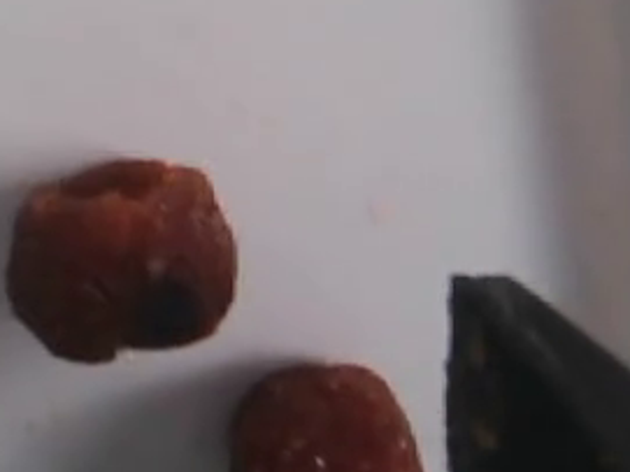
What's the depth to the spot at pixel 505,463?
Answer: 10.9 cm
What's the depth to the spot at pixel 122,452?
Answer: 16.4 cm
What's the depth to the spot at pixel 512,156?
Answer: 15.6 cm
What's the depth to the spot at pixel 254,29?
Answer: 14.4 cm
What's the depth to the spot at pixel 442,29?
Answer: 14.8 cm
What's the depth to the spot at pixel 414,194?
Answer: 15.8 cm
